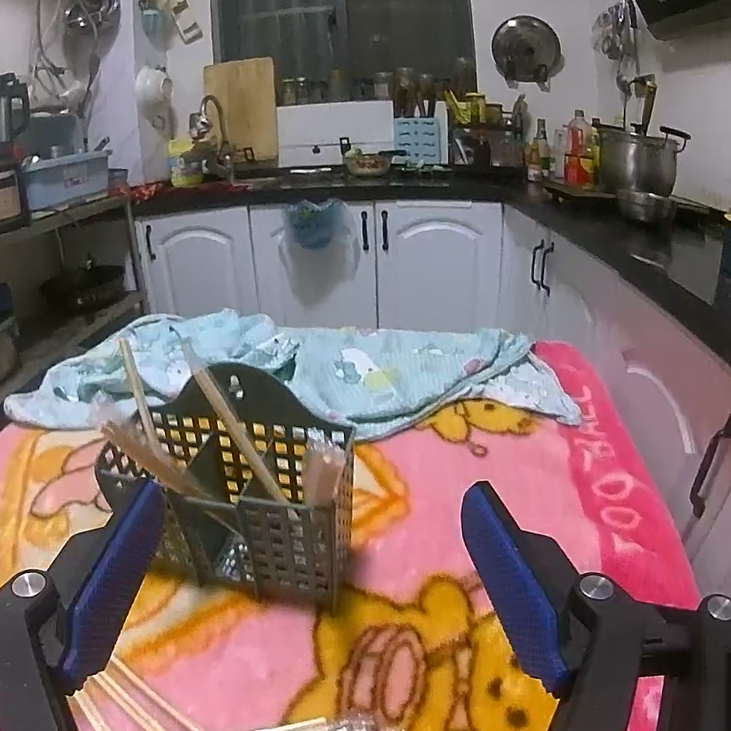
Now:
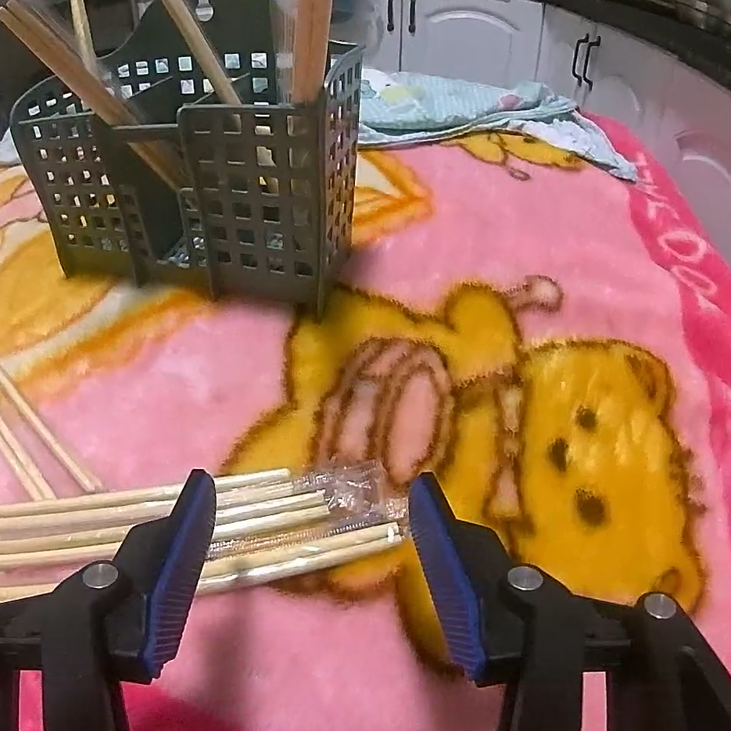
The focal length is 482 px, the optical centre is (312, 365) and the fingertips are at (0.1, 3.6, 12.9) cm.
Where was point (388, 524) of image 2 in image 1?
out of view
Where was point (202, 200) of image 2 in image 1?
[251, 546]
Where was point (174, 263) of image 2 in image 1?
[228, 577]
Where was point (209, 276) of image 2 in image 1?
[255, 587]
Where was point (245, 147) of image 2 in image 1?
[281, 525]
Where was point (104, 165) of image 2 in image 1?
[175, 515]
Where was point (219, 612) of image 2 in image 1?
out of view
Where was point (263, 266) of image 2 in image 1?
[294, 583]
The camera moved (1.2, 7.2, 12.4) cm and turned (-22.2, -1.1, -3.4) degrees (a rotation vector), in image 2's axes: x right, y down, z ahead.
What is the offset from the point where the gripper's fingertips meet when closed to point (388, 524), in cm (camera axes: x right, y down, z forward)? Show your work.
In image 1: out of view, so can't triangulate
Estimated depth: about 16.2 cm
Right of the camera: about 2.7 cm
Down from the camera: about 5.6 cm
Offset = (right, down, depth) - fingertips = (2.7, 5.6, 16.2) - (0.1, 3.6, 12.9) = (2.6, 2.0, 3.3) cm
Between the fingers? no
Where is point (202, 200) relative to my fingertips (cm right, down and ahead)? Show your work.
In image 1: (251, 546)
Lens distortion: too large to triangulate
Estimated depth: about 20.8 cm
Right of the camera: about -5.0 cm
Down from the camera: about -7.6 cm
Offset = (right, down, depth) - fingertips = (-5.0, -7.6, 20.8) - (0.1, 3.6, 12.9) = (-5.1, -11.2, 7.9) cm
Between the fingers? no
